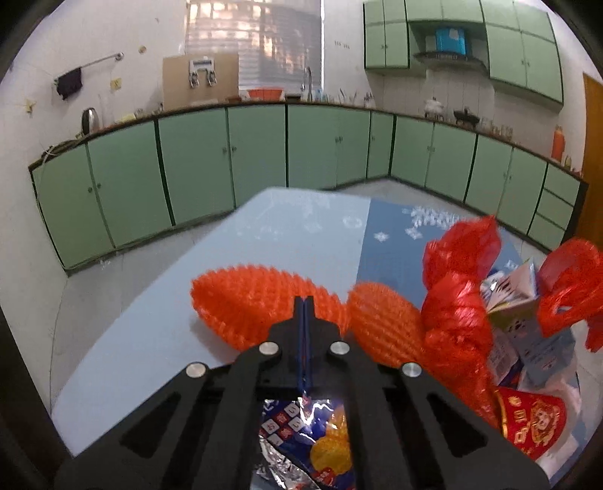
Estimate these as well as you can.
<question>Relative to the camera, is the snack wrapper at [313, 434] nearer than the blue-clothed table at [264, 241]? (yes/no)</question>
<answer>Yes</answer>
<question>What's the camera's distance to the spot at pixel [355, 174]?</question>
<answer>209.6 cm</answer>
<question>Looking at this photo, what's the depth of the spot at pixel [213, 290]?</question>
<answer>16.7 cm</answer>
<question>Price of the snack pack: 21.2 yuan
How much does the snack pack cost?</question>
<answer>21.2 yuan</answer>
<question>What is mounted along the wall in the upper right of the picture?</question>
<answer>It is a row of pale green wall cabinets.</answer>
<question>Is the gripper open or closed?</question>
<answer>The gripper looks closed, with its fingers together in the middle.</answer>
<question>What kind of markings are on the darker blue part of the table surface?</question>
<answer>White floral or snowflake-like shapes</answer>
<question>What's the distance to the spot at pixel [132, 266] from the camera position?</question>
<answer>108.7 cm</answer>
